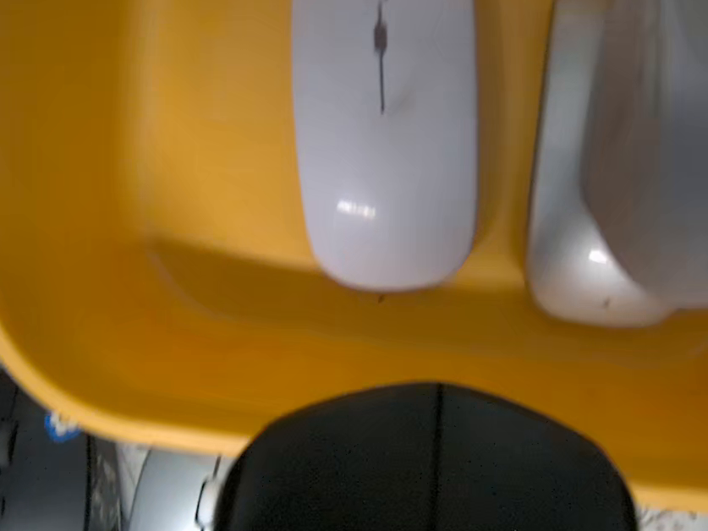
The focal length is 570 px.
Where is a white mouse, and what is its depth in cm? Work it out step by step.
Location: (384, 28)
Opposite edges: (293, 100), (477, 94)
Apparent size = sqrt((477 - 293)^2 + (100 - 94)^2) = 184 px
True size: about 5.5 cm
Distance from the camera = focal length * true size / apparent size = 570 * 5.5 / 184 = 17.0 cm
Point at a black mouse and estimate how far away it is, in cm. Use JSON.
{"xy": [29, 506], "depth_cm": 19.6}
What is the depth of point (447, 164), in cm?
17.2
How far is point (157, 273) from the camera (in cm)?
20.3
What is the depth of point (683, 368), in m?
0.20
